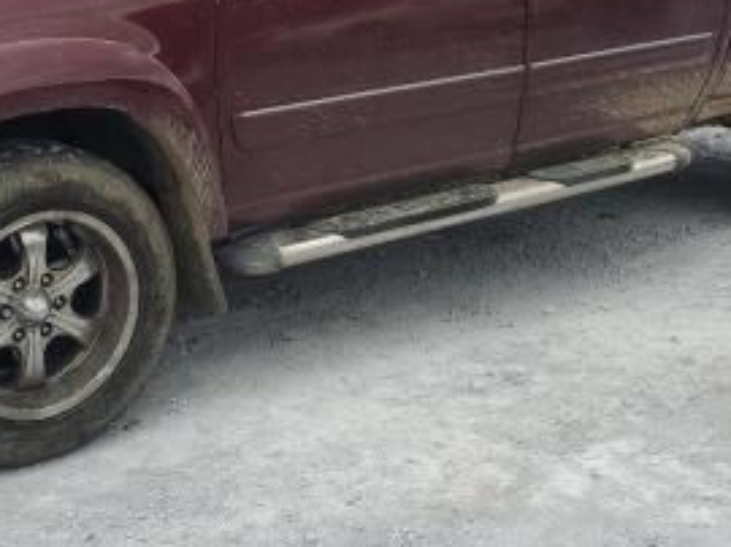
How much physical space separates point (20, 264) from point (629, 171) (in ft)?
7.63

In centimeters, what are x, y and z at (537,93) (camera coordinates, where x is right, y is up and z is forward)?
(56, 59, 461)

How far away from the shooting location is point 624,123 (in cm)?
503

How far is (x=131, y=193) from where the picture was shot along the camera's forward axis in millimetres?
3636

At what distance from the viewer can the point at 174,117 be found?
365 centimetres

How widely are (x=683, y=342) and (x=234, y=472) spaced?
5.68 feet

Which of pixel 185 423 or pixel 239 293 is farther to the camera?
pixel 239 293

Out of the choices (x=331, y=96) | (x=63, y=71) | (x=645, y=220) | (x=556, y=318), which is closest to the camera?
(x=63, y=71)

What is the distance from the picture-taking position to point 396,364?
14.5ft

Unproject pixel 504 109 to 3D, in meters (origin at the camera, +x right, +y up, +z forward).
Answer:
(0.44, 0.52, 4.53)

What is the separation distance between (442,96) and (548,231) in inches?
64.7

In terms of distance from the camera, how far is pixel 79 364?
12.1 feet

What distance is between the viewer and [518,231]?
5.81m

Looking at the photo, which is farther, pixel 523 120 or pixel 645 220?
pixel 645 220

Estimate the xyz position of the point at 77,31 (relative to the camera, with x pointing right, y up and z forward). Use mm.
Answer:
(-720, 604, 3450)

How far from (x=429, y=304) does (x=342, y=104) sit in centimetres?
110

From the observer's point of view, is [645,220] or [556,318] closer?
[556,318]

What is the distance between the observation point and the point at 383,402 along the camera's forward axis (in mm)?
4130

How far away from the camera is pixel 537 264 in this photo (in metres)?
5.44

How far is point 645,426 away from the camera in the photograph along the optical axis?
159 inches

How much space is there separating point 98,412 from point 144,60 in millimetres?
941

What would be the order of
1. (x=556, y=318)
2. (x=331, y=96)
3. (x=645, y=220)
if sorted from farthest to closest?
(x=645, y=220)
(x=556, y=318)
(x=331, y=96)

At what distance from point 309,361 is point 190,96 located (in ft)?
3.47
